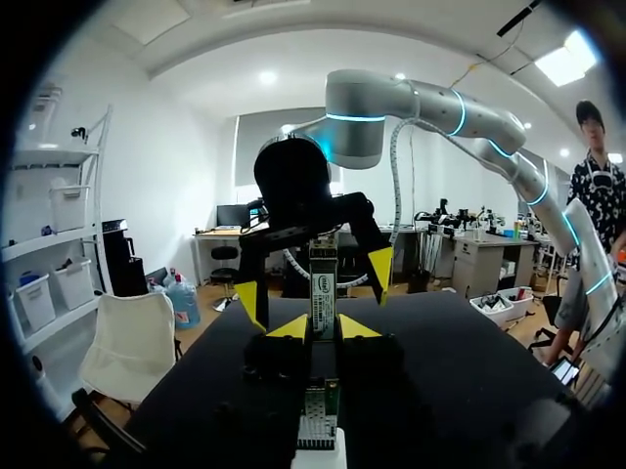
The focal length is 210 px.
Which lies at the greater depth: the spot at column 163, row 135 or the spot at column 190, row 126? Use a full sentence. Between the spot at column 163, row 135 and the spot at column 190, row 126, the one lying at greater depth is the spot at column 190, row 126.
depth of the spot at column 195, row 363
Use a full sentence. The z-distance from the camera to the spot at column 195, row 363 is 26 cm.
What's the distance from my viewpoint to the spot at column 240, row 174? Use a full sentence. Measured from the camera, the spot at column 240, row 174 is 289 cm away.
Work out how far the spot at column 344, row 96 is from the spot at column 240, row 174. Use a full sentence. Between the spot at column 344, row 96 and the spot at column 240, row 174, the distance is 306 cm.
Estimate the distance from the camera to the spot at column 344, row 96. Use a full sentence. From where the picture was taken, the spot at column 344, row 96 is about 25 cm away.
